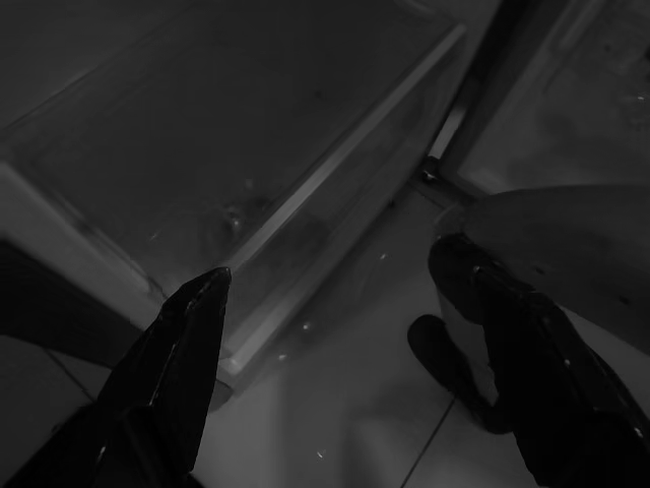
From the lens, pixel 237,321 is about 0.492 meters away.
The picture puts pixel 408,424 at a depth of 0.602 meters.
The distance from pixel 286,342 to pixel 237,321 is 0.141 meters.
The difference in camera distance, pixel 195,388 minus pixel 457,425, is -0.526 meters.
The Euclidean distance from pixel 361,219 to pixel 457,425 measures 0.336 meters.
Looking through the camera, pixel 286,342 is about 0.614 meters away.
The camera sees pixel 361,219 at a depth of 0.614 meters.
